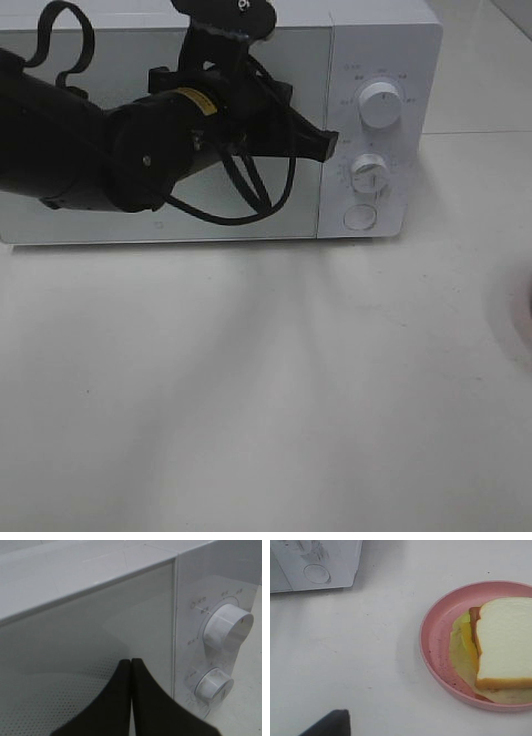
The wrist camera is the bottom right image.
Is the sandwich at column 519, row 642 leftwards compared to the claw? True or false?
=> false
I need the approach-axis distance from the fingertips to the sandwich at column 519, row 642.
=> 0.260 meters along the approach axis.
